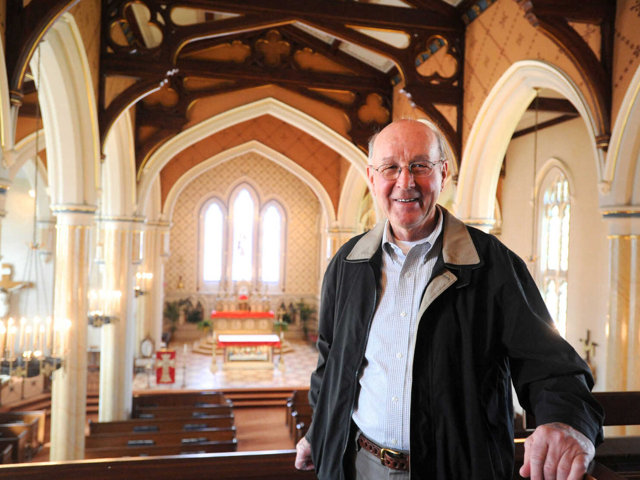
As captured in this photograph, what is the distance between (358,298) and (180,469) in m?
0.75

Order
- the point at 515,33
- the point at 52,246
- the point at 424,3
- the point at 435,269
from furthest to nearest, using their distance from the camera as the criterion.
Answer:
the point at 52,246
the point at 424,3
the point at 515,33
the point at 435,269

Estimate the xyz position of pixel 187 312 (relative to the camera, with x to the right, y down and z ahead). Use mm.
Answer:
(-4347, 2377, 18500)

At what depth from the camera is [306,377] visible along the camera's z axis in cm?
1419

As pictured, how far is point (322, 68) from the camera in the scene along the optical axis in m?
10.2

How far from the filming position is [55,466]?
1.66 meters

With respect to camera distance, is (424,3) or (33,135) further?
(33,135)

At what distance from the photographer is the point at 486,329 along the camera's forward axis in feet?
4.62

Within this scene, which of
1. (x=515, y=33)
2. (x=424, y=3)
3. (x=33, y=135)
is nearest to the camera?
(x=515, y=33)

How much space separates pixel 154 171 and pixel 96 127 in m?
3.22

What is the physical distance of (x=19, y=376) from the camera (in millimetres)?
5076

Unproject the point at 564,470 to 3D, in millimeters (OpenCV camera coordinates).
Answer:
(484, 457, 1130)

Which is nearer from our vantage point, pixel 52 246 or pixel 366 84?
pixel 366 84

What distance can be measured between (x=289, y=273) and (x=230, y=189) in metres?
3.50

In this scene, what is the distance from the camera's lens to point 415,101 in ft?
25.1

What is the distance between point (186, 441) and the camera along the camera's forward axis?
7972 mm

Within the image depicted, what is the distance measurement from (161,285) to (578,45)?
12.2m

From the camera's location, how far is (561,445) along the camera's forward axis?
1138 millimetres

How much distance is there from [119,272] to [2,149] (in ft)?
18.3

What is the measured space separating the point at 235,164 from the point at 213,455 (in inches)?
696

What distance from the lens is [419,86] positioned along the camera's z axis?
25.1 ft

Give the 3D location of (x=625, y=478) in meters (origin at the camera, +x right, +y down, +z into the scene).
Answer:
(0.67, 0.52, 1.25)

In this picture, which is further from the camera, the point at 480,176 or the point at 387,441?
the point at 480,176
